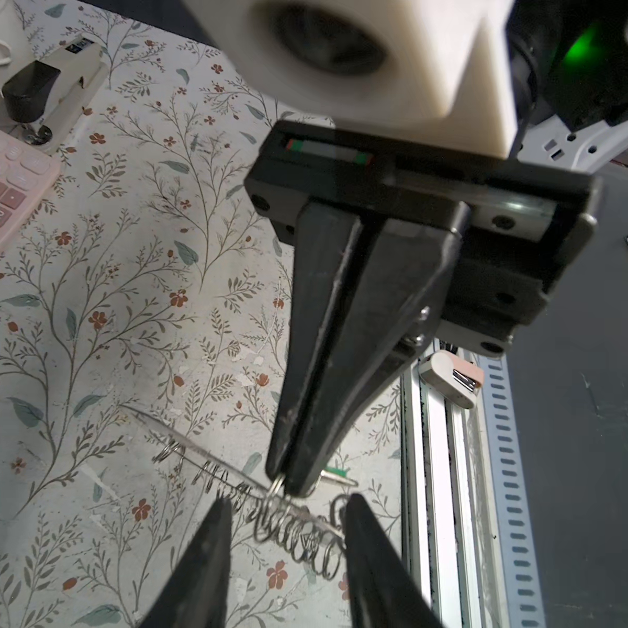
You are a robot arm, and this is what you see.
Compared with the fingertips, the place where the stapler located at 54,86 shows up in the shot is higher.
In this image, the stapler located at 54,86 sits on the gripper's left.
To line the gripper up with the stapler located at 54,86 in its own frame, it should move 0.233 m left and 0.121 m up.
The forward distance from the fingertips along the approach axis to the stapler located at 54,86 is 0.362 m.
